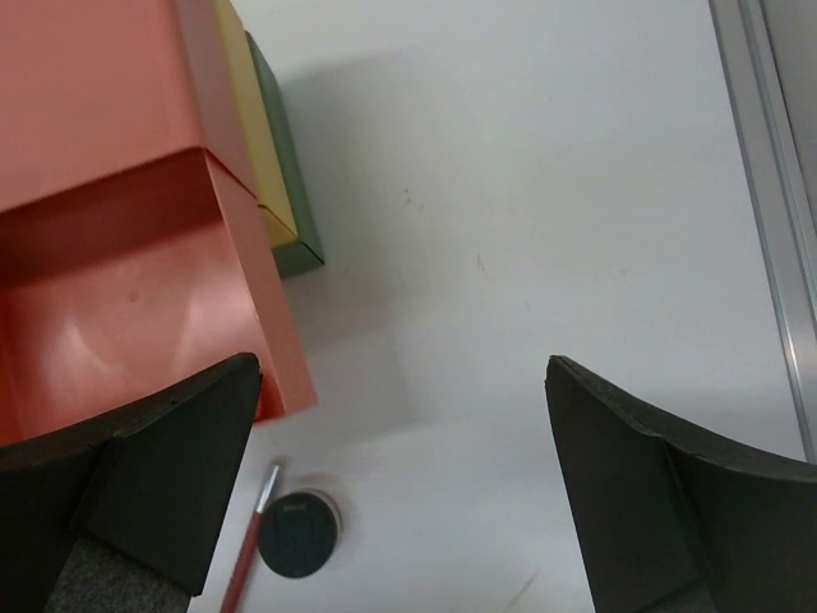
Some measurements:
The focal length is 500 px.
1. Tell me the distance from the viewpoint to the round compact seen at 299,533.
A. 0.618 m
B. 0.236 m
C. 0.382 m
C. 0.382 m
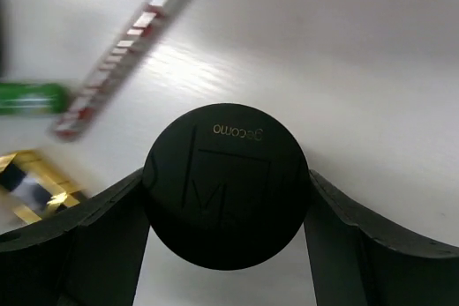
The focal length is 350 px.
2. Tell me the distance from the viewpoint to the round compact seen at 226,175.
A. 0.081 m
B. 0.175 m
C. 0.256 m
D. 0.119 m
D. 0.119 m
